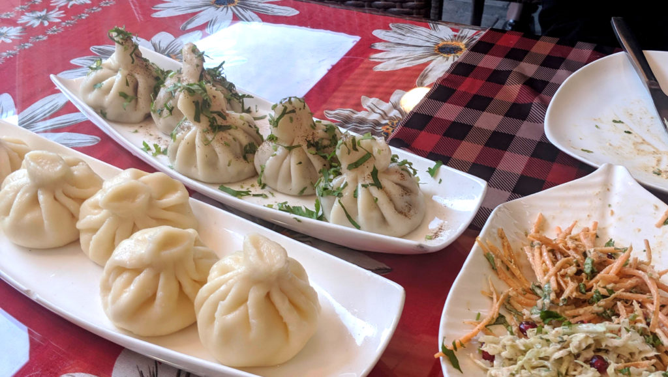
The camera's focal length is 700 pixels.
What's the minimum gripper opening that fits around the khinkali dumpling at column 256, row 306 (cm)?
7.0 centimeters
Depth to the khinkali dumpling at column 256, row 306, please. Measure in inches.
15.0 inches
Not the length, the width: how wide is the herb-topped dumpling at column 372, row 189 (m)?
0.070 meters
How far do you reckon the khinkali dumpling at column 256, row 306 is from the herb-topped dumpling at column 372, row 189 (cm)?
11.7 centimeters
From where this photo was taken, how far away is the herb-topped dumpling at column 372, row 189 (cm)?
45.2 centimeters
